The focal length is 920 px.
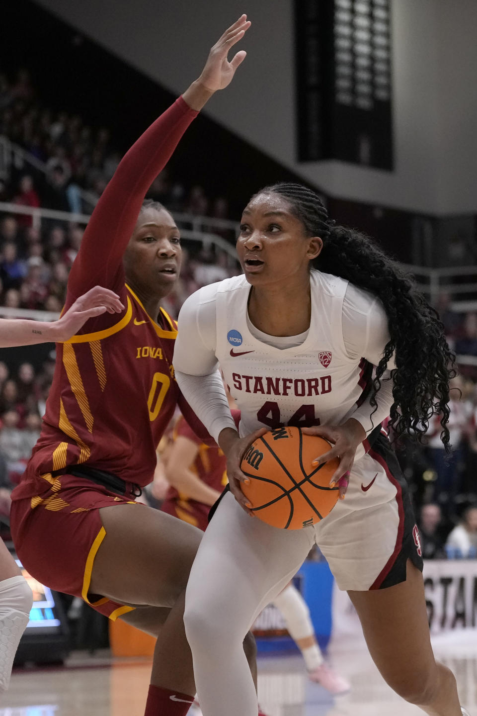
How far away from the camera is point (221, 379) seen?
3443 millimetres

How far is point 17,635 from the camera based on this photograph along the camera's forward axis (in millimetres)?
3248

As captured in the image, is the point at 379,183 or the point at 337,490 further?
the point at 379,183

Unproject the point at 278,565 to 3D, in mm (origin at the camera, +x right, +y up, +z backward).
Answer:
(133, -679, -3012)

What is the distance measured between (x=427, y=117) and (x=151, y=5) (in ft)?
21.2

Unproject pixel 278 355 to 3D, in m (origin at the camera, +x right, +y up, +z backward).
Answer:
(0.13, 0.01, -3.01)

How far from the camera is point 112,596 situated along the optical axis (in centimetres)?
307

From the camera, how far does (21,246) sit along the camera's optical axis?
1219cm

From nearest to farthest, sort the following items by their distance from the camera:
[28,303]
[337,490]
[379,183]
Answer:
[337,490], [28,303], [379,183]

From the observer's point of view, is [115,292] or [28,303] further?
[28,303]

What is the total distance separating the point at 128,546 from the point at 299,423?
70 cm

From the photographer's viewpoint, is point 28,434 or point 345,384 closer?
point 345,384

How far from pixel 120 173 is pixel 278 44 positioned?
16136mm

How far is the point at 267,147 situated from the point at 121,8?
3905 millimetres

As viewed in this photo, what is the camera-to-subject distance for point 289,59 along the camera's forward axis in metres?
18.3

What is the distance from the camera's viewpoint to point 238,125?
1870 cm

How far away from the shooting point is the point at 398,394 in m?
3.05

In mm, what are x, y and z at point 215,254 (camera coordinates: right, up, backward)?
(-387, 1775, -15727)

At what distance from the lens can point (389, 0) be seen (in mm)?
19453

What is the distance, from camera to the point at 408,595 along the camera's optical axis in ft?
10.5

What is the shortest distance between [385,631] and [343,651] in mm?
5152

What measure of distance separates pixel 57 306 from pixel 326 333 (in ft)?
29.0

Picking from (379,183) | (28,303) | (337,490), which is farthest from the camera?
(379,183)
